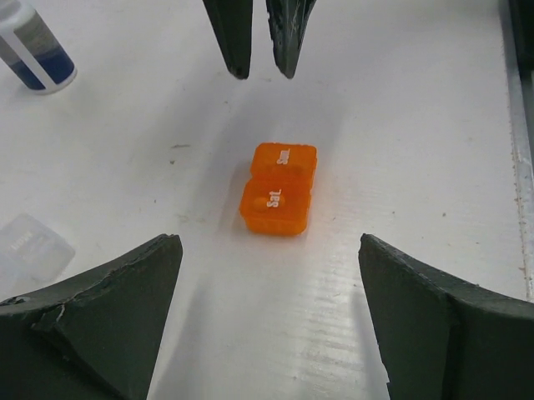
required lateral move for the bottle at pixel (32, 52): Left
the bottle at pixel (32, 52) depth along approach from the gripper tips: 20.7 cm
